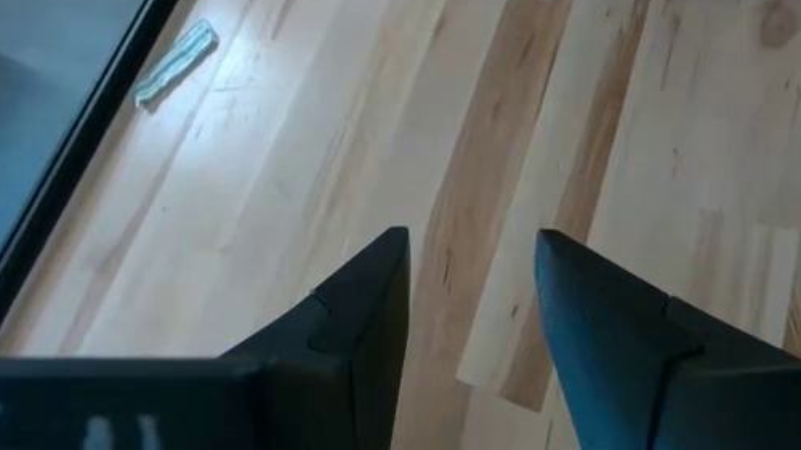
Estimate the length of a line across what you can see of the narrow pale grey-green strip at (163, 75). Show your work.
Actual size ≈ 9.3 cm
Edges: (135, 104), (212, 27)
Size in pixels = √((212 − 135)² + (104 − 27)²) = 109 px
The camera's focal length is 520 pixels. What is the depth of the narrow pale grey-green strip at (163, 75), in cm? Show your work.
Distance from the camera = focal length × actual size ÷ size in pixels = 520 × 9.3 ÷ 109 = 44.4 cm
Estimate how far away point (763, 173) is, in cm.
24.4
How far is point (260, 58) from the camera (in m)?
0.41
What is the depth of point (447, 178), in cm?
30.5
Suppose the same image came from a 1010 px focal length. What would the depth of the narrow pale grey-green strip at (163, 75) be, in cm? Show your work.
Distance from the camera = focal length × actual size ÷ size in pixels = 1010 × 9.3 ÷ 109 = 86.2 cm
